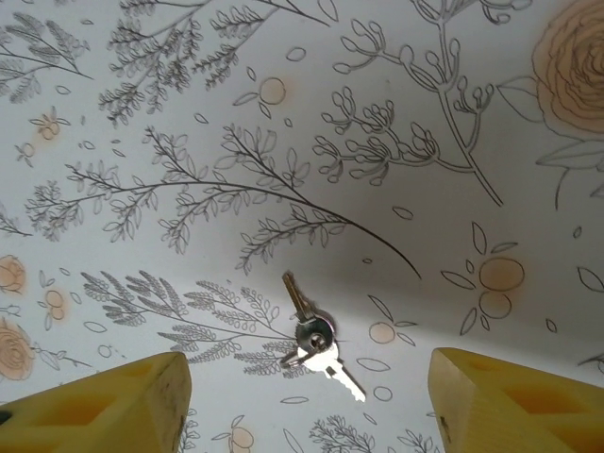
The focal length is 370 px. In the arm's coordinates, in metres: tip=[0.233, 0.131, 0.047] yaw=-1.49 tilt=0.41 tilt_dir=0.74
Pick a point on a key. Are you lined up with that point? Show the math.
Key: pixel (326, 360)
Where the gripper would land: (334, 316)
Gap right in the image ≈ -0.003 m
Gap up in the image ≈ -0.017 m
Image right, in the arm's axes = (cos(yaw), sin(yaw)) = (cos(-1.49), sin(-1.49)) = (0.081, -0.997)
Image up, in the arm's axes = (-sin(yaw), cos(yaw)) = (0.997, 0.081)
Move = gap right * image right + gap up * image up = -0.003 * (0.081, -0.997) + (-0.017) * (0.997, 0.081) = (-0.017, 0.002) m
Target = tip + move = (0.233, 0.131) + (-0.017, 0.002) = (0.216, 0.133) m
Length of the move = sqrt((-0.017)^2 + 0.002^2) = 0.017 m
Lined up (within 0.02 m)? 0.017 < 0.02, so yes
